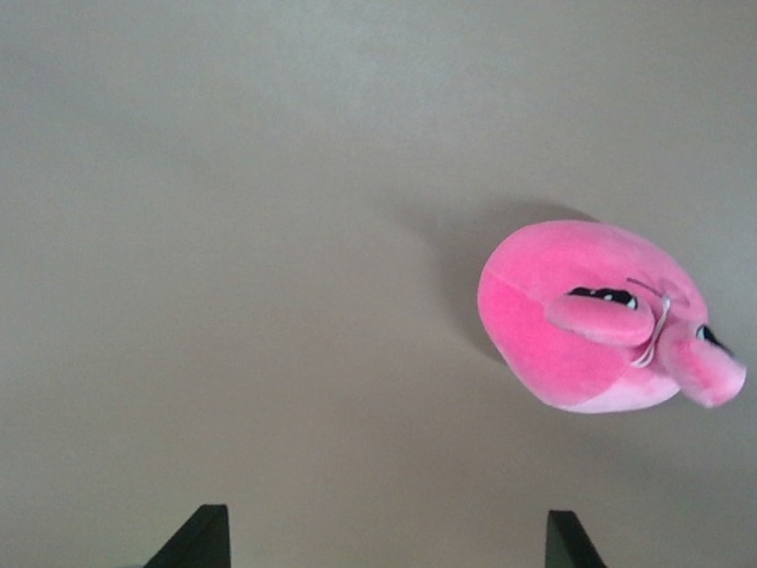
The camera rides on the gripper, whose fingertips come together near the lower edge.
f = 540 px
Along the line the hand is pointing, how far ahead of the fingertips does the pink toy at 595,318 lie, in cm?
15.1
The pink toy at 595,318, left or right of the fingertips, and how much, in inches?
4.3 to the right
